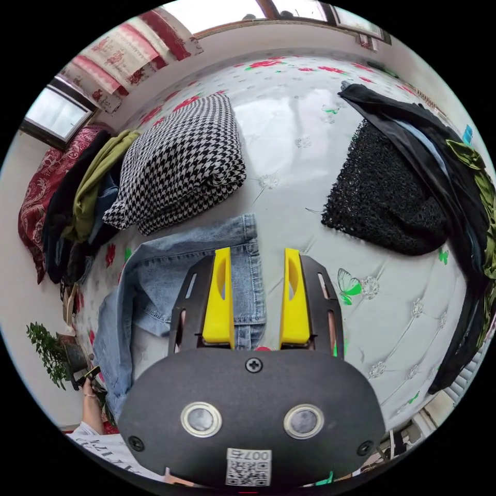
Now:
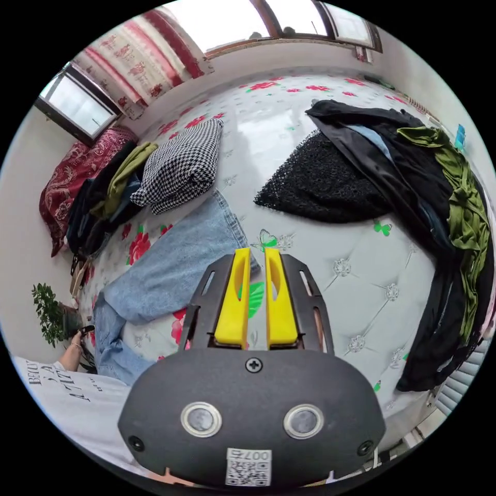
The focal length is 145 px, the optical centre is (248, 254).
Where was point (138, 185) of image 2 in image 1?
[115, 194]
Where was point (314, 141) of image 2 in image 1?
[370, 134]
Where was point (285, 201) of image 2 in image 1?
[370, 226]
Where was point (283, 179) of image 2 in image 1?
[353, 185]
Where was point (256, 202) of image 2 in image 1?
[324, 223]
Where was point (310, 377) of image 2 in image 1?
on the gripper
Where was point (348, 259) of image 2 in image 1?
[423, 297]
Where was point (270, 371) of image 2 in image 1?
on the gripper
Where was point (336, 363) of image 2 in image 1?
on the gripper
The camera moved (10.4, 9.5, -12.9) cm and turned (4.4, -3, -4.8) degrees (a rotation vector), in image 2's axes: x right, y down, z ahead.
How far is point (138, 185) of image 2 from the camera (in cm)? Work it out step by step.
In image 1: (115, 194)
Lens distortion: too large to triangulate
Depth ≈ 38.4 cm
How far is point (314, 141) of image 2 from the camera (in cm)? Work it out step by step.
In image 1: (370, 134)
Lens distortion: too large to triangulate
Depth ≈ 30.9 cm
